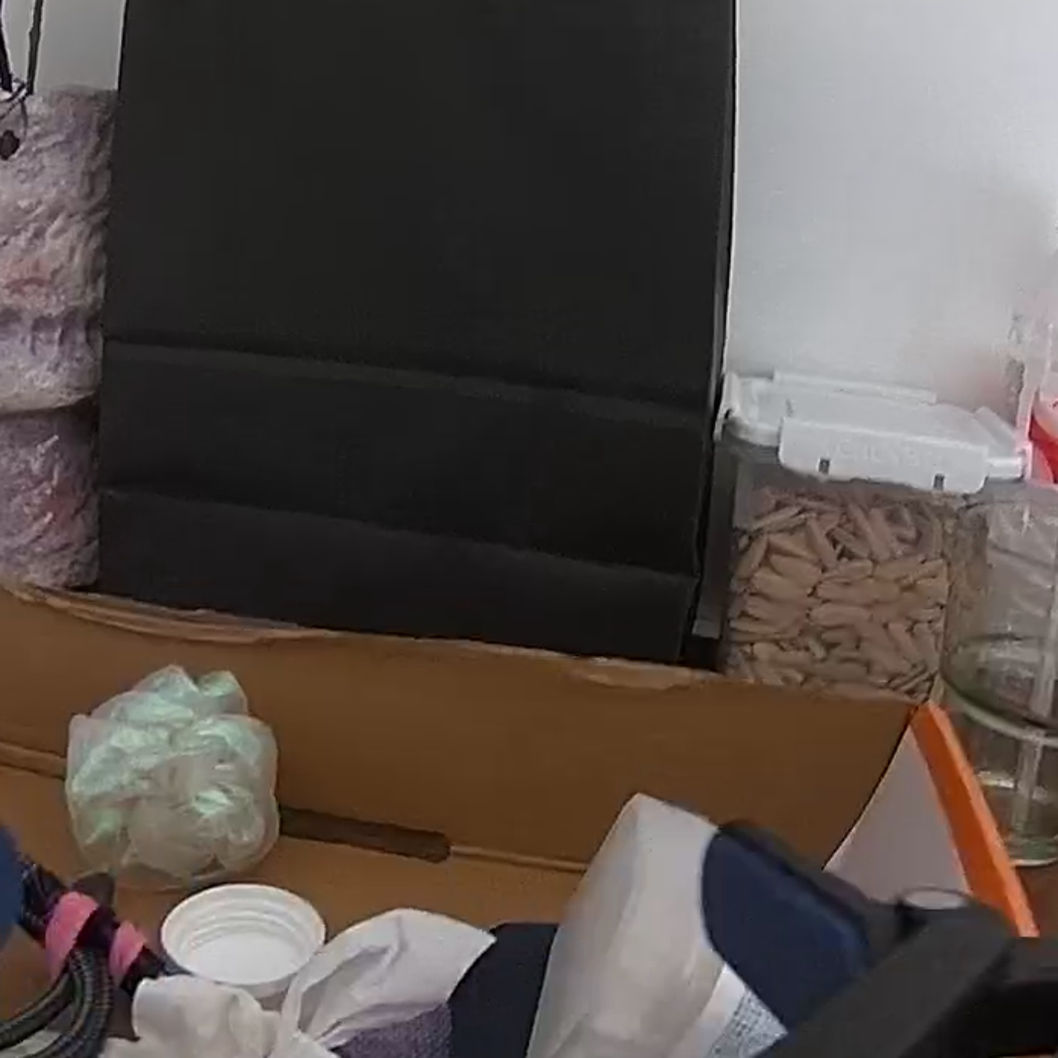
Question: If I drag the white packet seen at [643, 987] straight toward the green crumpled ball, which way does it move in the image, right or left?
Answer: left

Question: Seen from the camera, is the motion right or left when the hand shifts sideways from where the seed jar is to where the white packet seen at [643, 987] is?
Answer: left

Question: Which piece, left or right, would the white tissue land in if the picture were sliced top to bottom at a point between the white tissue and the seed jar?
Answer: left

